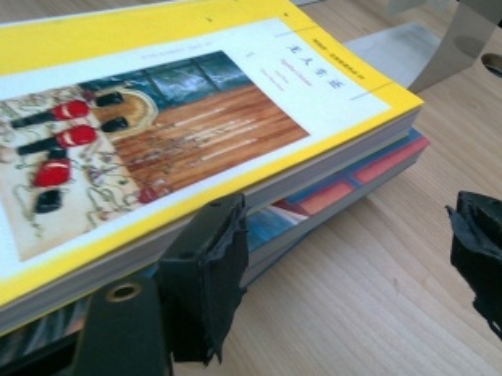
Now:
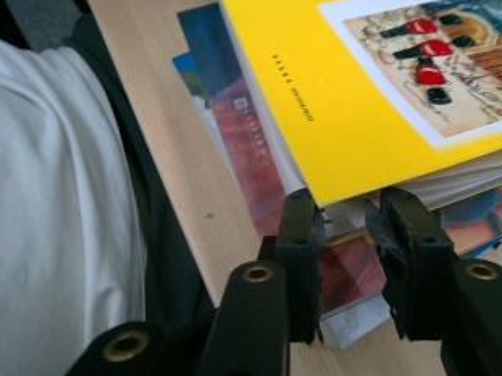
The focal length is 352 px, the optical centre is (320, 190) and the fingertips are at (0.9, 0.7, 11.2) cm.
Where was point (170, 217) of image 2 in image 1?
out of view
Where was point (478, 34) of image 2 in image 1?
[136, 114]
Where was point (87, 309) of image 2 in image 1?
out of view
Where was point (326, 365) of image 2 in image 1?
out of view
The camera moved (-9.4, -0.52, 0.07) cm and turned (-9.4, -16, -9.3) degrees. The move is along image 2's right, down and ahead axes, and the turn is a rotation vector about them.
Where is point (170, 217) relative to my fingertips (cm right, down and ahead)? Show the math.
Match in image 1: out of view, so can't triangulate
Depth ~ 24.5 cm
Right of the camera = (x - centre x) * depth / focal length = (170 - 320) * 24.5 / 352 = -10.4 cm
Down from the camera = (y - centre y) * depth / focal length = (217 - 190) * 24.5 / 352 = 1.9 cm
From the fingertips = (right, down, depth) - fingertips = (-10.4, 1.9, 24.5) - (0.9, 0.7, 11.2) = (-11.3, 1.2, 13.3) cm
Between the fingers? no
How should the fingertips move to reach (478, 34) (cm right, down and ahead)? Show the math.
Match in image 1: (136, 114)
Lens distortion: small
Without the rotation = (136, 114) rotated by (9.4, 16, 9.3) degrees = (259, 41)
Disparity in x = 259 - 478 = -219 px
Pixels from centre = 259 - 320 = -61 px
Depth = (focal length * move right - pixels from centre * move ahead) / disparity = (352 * (-9.4) - (-61) * 0.07) / (-219) = (-3308.8 - (-4.27)) / (-219) = -3304.53 / (-219) = 15.1 cm
Right of the camera = (x - centre x) * depth / focal length = (478 - 320) * 15.1 / 352 = 6.8 cm
Down from the camera = (y - centre y) * depth / focal length = (34 - 190) * 15.1 / 352 = -6.7 cm
From the fingertips = (right, down, depth) - fingertips = (6.8, -6.7, 15.1) - (0.9, 0.7, 11.2) = (5.9, -7.4, 3.9) cm
Between the fingers? no
